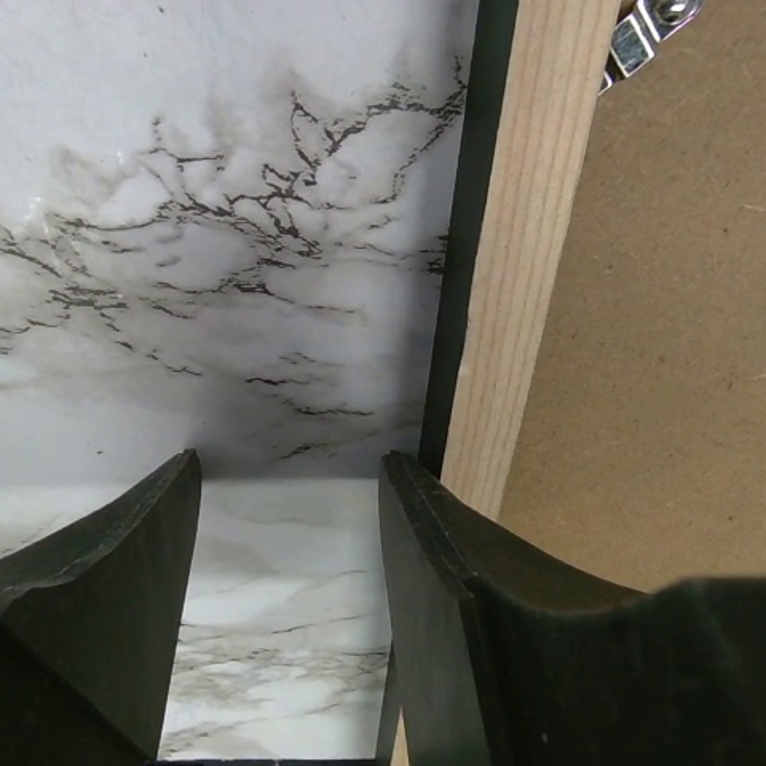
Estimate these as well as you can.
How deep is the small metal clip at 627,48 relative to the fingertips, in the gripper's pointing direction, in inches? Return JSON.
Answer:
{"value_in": 1.1}
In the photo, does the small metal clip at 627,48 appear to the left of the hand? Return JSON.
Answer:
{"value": false}
